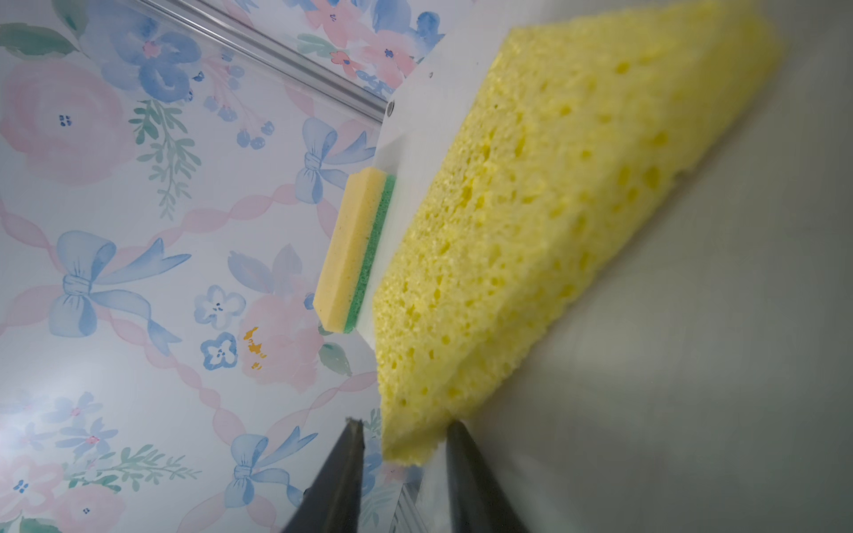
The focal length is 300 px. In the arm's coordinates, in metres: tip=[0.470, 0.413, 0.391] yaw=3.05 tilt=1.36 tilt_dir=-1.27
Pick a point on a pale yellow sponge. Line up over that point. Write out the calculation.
Pale yellow sponge: pixel (608, 98)
Going straight down, the gripper lands at: (400, 437)
Offset right in the picture ≈ 0.088 m
Offset up in the picture ≈ 0.041 m
Picture right, in the arm's axes = (cos(yaw), sin(yaw)) = (cos(3.05), sin(3.05)) = (-0.996, 0.091)
Picture up, in the arm's axes = (-sin(yaw), cos(yaw)) = (-0.091, -0.996)
Move = offset right · picture right + offset up · picture up = 0.088 · (-0.996, 0.091) + 0.041 · (-0.091, -0.996) = (-0.091, -0.033) m
New position = tip + move = (0.470, 0.413) + (-0.091, -0.033) = (0.379, 0.380) m
Distance to move = √((-0.091)² + (-0.033)²) = 0.097 m
Already lined up (within 0.02 m)? 0.097 ≥ 0.02, so no
